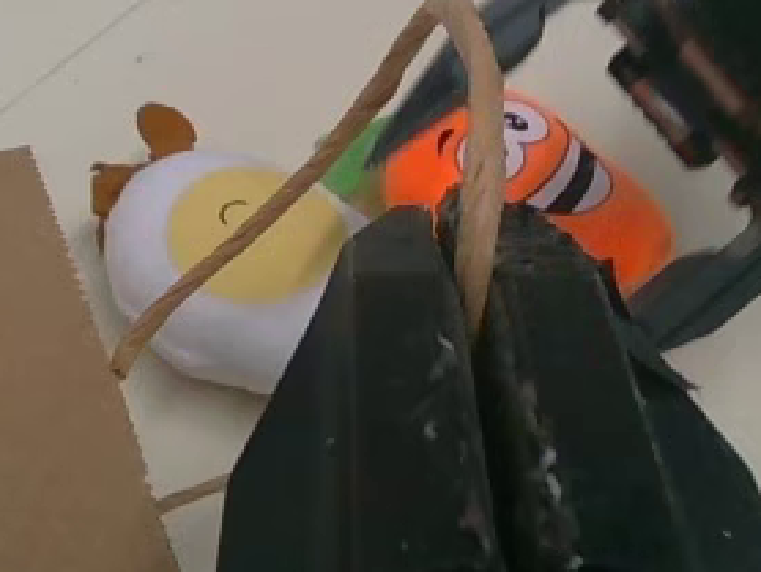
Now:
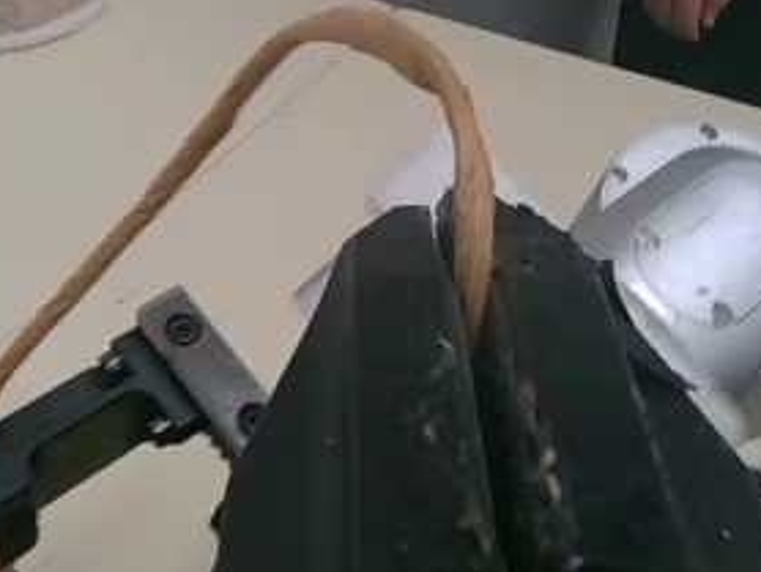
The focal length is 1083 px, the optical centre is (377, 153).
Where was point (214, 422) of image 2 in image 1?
moved
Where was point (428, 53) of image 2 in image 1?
moved
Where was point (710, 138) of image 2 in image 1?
moved
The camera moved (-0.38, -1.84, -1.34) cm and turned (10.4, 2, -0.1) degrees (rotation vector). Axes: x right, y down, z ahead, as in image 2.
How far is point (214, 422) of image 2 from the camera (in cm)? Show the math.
Match in image 1: it moved, so can't triangulate
Estimated depth ≈ 18.9 cm
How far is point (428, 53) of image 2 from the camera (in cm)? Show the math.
Match in image 1: it moved, so can't triangulate
Estimated depth ≈ 10.1 cm
